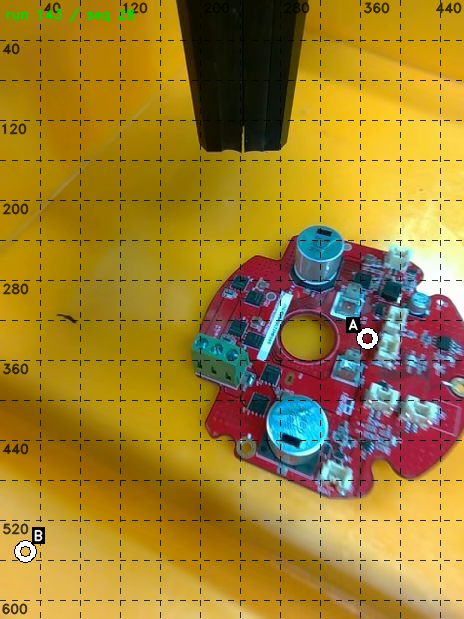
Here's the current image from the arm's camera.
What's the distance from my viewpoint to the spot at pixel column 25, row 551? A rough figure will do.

10 cm

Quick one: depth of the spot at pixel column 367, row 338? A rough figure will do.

13 cm

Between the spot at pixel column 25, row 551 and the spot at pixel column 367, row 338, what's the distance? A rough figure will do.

12 cm

